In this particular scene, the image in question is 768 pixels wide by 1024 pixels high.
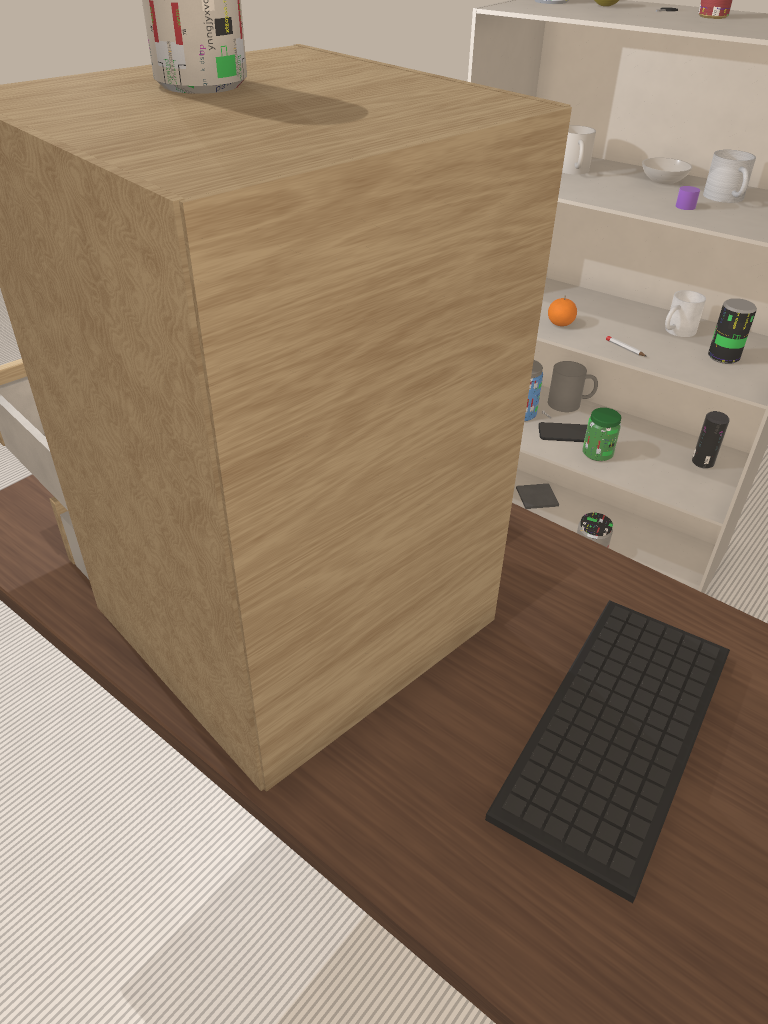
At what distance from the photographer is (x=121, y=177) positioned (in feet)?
1.32

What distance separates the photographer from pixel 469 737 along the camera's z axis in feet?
2.44

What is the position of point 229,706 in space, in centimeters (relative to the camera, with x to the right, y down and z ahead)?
(-12.8, 16.2, 65.7)

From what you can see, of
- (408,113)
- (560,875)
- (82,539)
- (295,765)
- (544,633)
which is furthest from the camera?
(544,633)

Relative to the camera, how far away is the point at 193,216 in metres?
0.38

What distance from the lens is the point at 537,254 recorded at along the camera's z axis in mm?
592

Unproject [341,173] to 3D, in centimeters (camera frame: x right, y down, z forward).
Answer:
(-2.3, -18.5, 43.1)

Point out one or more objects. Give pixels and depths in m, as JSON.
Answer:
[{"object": "keyboard", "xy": [612, 748], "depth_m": 0.716}]

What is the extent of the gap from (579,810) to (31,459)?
65.0 cm

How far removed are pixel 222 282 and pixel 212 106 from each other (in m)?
0.19

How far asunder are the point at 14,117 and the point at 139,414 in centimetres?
19.6

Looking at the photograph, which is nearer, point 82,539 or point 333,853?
point 333,853

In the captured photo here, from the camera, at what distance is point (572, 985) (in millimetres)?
579

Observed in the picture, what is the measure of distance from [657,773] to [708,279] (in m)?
1.43

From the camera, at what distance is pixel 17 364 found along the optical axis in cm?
87.6

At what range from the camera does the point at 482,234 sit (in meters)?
0.54

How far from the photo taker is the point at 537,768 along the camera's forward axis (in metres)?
0.70

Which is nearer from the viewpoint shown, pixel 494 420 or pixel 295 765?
pixel 494 420
